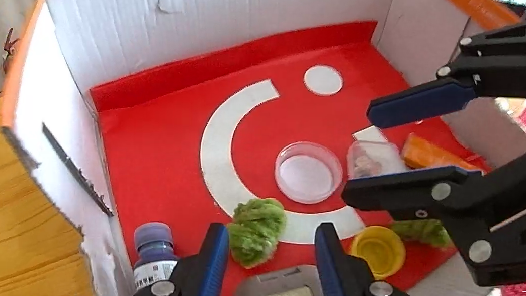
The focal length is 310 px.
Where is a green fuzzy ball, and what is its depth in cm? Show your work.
Pixel: (257, 229)
Edges: (239, 263), (269, 198)
Span in the image = √((269 − 239)² + (263 − 198)²) = 72 px
Physical span ≈ 3.8 cm
Distance = focal length × physical span / span in the image = 310 × 3.8 / 72 = 16.4 cm
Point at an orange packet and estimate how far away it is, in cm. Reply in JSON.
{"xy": [433, 153], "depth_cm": 20.5}
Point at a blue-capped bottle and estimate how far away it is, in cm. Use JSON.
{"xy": [154, 249], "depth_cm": 14.1}
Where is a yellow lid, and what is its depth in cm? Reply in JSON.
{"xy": [378, 247], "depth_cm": 16.5}
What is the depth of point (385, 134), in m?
0.226
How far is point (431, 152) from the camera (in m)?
0.206
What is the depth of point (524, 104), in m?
0.285
